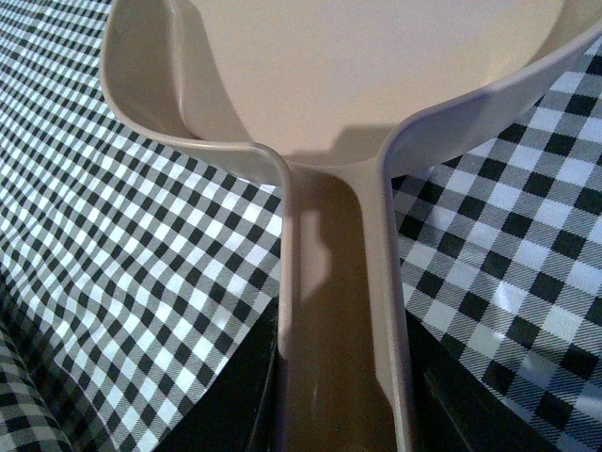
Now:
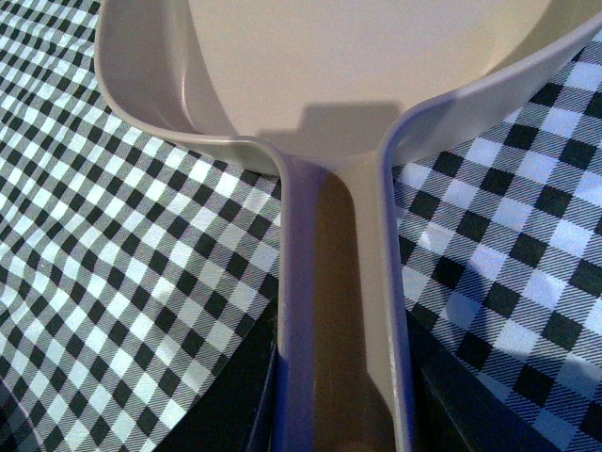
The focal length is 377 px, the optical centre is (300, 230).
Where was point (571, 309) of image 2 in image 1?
[588, 340]
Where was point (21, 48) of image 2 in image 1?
[99, 105]
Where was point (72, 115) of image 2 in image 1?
[142, 162]
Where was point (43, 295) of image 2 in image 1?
[118, 318]
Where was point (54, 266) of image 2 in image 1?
[127, 293]
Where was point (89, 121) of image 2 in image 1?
[157, 167]
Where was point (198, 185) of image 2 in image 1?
[252, 224]
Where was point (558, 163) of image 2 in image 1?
[572, 208]
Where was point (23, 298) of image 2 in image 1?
[101, 320]
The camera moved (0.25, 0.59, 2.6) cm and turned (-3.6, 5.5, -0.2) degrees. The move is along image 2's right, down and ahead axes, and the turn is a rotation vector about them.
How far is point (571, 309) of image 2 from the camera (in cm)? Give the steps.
Match in image 1: (588, 340)
Lens distortion: small
Without the rotation = (588, 340) rotated by (3.6, -5.5, 0.2) degrees = (530, 309)
Disparity in x = 530 − 571 = -41 px
Pixels from centre = 530 − 300 = 230 px
Depth = (focal length × move right − pixels from centre × move ahead) / disparity = (377 × 0.25 − 230 × 2.6) / (-41) = (94.25 − 598) / (-41) = -503.75 / (-41) = 12.3 cm
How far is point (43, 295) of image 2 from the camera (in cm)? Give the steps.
Match in image 1: (118, 318)
Lens distortion: small
Without the rotation = (118, 318) rotated by (3.6, -5.5, 0.2) degrees = (74, 297)
Disparity in x = 74 − 43 = 31 px
Pixels from centre = 74 − 300 = -226 px
Depth = (focal length × move right − pixels from centre × move ahead) / disparity = (377 × 0.25 − (-226) × 2.6) / 31 = (94.25 − (-587.6)) / 31 = 681.85 / 31 = 22.0 cm
